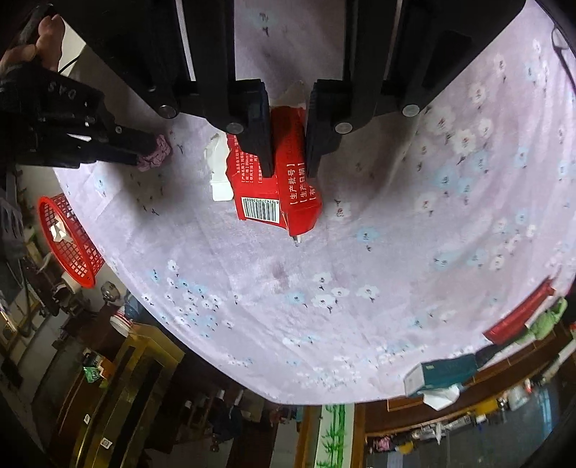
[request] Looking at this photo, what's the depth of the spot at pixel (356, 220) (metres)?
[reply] 0.178 metres.
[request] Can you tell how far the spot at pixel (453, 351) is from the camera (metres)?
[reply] 0.282 metres.
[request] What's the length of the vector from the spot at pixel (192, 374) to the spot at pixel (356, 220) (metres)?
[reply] 2.885 metres.
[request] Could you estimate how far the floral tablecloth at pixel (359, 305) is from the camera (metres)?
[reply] 0.233 metres.
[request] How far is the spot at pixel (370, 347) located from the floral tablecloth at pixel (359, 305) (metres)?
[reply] 0.112 metres.
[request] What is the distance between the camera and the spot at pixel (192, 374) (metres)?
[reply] 2.079 metres.
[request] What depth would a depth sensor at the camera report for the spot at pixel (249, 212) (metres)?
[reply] 0.159 metres.
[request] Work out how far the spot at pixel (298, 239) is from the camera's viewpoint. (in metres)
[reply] 0.193 metres.
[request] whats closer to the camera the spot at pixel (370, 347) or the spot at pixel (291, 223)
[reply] The spot at pixel (291, 223).
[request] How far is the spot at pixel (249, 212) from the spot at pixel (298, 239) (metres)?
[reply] 0.055 metres.
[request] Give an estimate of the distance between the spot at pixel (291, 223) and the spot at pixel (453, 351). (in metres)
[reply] 0.419 metres.
